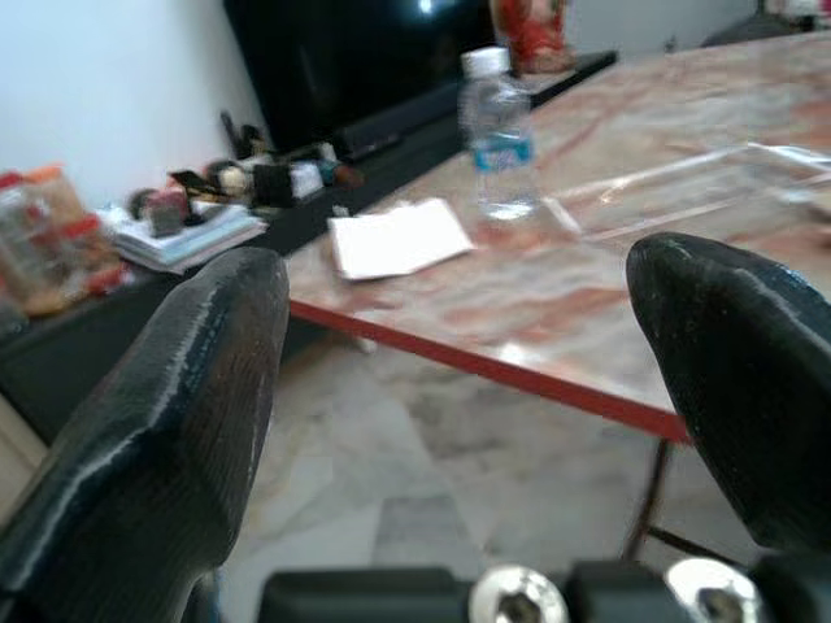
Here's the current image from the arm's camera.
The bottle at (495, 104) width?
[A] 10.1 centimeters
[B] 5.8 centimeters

B

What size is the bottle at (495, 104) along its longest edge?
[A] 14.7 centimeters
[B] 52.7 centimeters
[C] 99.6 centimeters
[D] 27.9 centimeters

A

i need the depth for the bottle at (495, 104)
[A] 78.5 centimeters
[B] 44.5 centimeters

B

